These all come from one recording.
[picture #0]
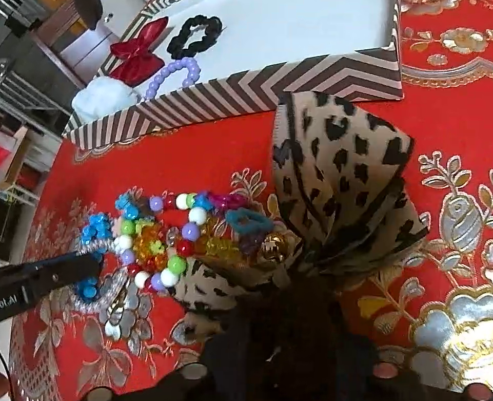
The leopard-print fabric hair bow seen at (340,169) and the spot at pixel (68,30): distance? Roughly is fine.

112 cm

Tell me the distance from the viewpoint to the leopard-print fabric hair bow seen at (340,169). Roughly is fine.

10 cm

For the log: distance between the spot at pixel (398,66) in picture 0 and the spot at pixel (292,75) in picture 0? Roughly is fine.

5 cm

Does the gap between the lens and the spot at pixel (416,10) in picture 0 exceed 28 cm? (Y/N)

N

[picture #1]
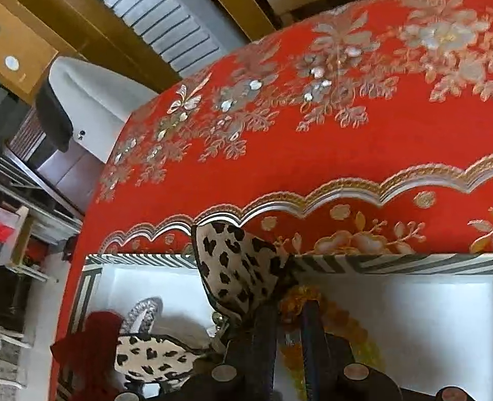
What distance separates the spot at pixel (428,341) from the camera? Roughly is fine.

11 cm

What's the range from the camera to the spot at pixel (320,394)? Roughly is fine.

7 cm

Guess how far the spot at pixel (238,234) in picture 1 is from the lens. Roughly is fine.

14 cm

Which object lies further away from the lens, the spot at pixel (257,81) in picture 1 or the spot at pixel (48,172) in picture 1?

the spot at pixel (48,172) in picture 1

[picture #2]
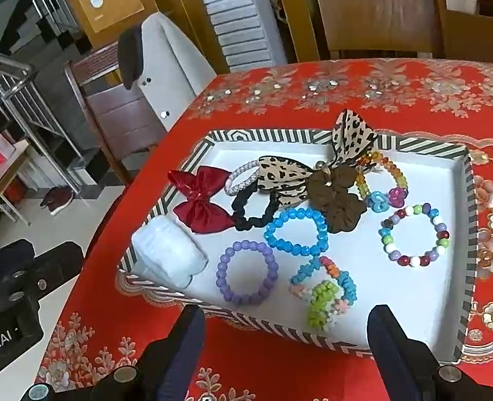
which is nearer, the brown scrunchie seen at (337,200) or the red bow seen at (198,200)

the brown scrunchie

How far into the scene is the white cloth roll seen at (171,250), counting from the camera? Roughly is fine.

31 cm

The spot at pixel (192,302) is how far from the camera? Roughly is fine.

26 cm

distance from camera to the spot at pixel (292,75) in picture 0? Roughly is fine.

15 cm

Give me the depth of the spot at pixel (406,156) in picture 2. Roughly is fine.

32 cm

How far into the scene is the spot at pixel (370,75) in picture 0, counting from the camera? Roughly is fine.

13 cm

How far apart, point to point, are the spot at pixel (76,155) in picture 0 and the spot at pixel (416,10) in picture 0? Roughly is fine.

37 cm

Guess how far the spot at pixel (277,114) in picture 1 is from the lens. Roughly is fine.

26 cm

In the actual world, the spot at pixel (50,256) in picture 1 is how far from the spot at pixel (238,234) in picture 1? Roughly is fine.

307 cm

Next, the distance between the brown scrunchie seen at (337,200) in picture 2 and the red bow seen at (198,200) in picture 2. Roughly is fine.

15 cm

